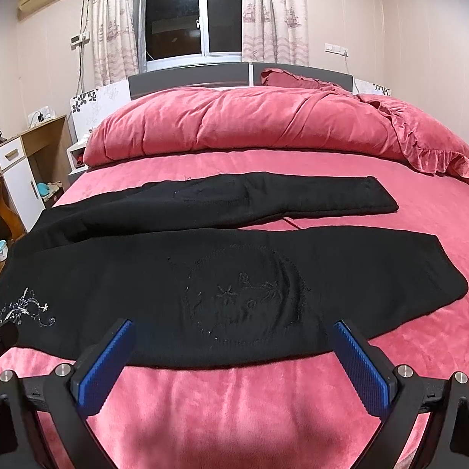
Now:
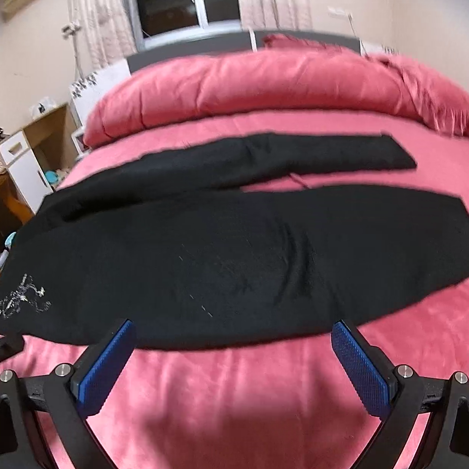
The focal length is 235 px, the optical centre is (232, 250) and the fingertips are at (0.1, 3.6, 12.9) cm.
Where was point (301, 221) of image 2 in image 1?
[293, 259]
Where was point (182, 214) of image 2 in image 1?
[186, 246]
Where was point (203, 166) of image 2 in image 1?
[204, 203]
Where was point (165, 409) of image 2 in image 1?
[176, 421]
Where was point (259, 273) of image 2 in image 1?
[256, 303]
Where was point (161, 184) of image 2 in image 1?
[166, 217]
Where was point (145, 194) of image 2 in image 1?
[149, 224]
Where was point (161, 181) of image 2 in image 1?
[167, 214]
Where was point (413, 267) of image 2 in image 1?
[389, 300]
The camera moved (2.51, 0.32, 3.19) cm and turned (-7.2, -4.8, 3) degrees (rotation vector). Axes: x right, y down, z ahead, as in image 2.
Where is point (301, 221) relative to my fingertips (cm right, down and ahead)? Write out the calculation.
Match in image 1: (293, 259)
Lens distortion: small
With the camera's turn undone = (293, 259) rotated by (7.2, 4.8, -3) degrees = (314, 225)
Parallax in x = 314 − 301 = 13 px
Pixels from centre = 314 − 232 = 82 px
Depth = (focal length × move right − pixels from centre × move ahead) / parallax = (235 × 2.51 − 82 × 3.19) / 13 = (589.85 − 261.58) / 13 = 328.27 / 13 = 25.3 cm
Right of the camera ≈ 7.6 cm
Down from the camera ≈ -3.3 cm
From the fingertips = (right, down, depth) − fingertips = (7.6, -3.3, 25.3) − (0.1, 3.6, 12.9) = (7.5, -6.9, 12.4) cm
Between the fingers? no
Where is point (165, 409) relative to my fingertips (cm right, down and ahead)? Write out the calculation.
Match in image 1: (176, 421)
Lens distortion: large, but it mostly cancels out here
With the camera's turn undone = (176, 421) rotated by (7.2, 4.8, -3) degrees = (207, 379)
Parallax in x = 207 − 165 = 42 px
Pixels from centre = 207 − 232 = -25 px
Depth = (focal length × move right − pixels from centre × move ahead) / parallax = (235 × 2.51 − (-25) × 3.19) / 42 = (589.85 − (-79.75)) / 42 = 669.6 / 42 = 15.9 cm
Right of the camera ≈ -5.7 cm
Down from the camera ≈ 13.3 cm
From the fingertips = (right, down, depth) − fingertips = (-5.7, 13.3, 15.9) − (0.1, 3.6, 12.9) = (-5.8, 9.7, 3.0) cm
Between the fingers? no
